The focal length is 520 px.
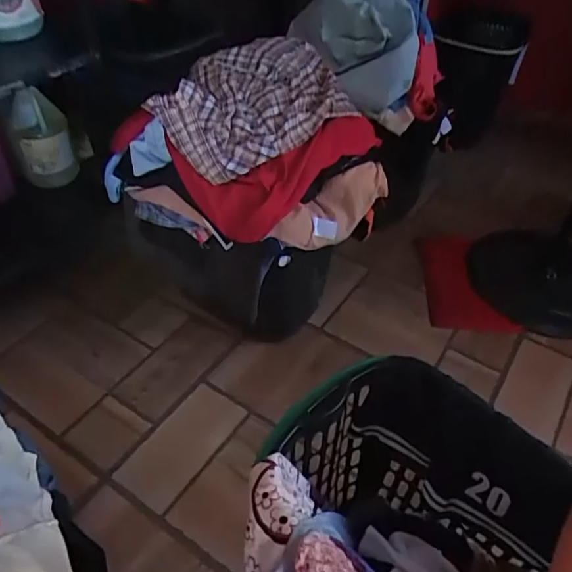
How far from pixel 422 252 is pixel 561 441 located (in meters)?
0.58

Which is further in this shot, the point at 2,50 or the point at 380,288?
the point at 380,288

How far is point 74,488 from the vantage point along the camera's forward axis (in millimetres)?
1032

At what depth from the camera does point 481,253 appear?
1.45 meters

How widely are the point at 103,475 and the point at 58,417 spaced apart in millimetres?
317

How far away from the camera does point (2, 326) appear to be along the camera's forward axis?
131.4 cm

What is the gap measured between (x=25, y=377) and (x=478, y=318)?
1.19 m

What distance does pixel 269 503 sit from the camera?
0.61m

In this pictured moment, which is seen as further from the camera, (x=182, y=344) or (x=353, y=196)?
(x=182, y=344)

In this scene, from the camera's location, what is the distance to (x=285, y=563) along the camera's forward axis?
1.882ft

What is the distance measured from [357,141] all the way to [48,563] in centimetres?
93.7

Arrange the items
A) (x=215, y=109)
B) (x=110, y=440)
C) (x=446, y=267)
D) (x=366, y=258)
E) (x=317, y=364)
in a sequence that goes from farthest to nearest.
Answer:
(x=366, y=258) > (x=446, y=267) > (x=317, y=364) > (x=110, y=440) > (x=215, y=109)

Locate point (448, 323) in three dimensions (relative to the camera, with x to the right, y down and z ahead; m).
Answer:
(0.429, 0.098, 1.364)

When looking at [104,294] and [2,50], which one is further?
[104,294]

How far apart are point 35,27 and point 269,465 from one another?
1102 millimetres

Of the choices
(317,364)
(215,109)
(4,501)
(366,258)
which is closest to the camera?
(4,501)

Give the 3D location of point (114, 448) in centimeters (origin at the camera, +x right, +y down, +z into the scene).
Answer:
(-36.5, 34.4, 109.7)

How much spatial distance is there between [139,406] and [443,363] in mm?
752

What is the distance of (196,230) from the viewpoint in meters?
1.02

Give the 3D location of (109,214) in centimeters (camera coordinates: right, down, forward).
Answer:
(-50.8, -20.5, 148.7)

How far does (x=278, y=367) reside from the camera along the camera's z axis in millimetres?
1223

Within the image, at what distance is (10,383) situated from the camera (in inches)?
52.10

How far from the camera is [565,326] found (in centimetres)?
139.6
